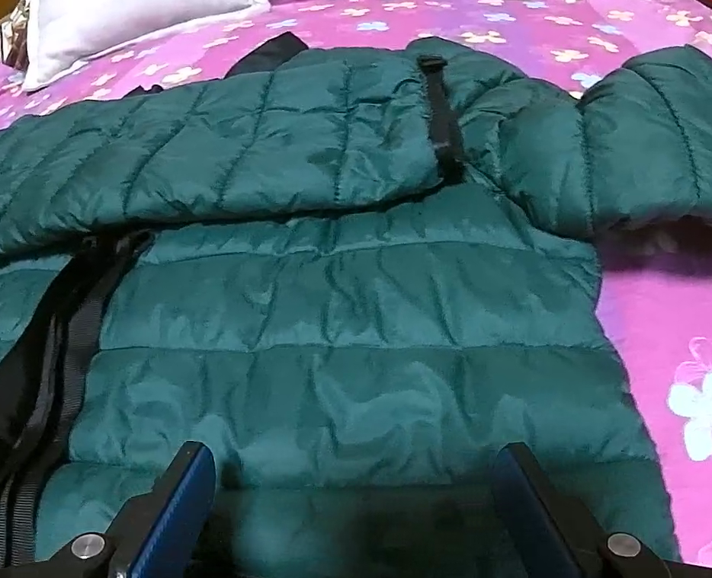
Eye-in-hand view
sensor-to-spot at pixel (671, 145) distance (cm):
15
measured distance the spot at pixel (88, 132) to the spot at pixel (681, 446) (cm):
36
the spot at pixel (190, 37) camera range (cm):
57
